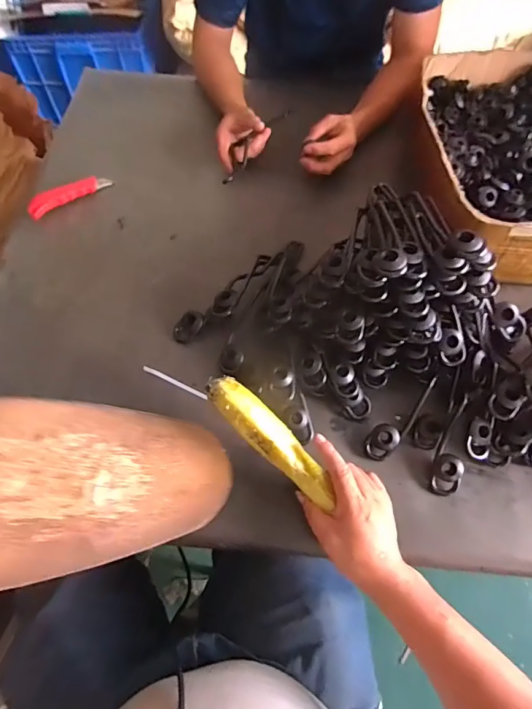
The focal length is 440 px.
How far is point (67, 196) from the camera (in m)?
0.743
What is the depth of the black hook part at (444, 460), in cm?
53.8
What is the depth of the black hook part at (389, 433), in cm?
55.5
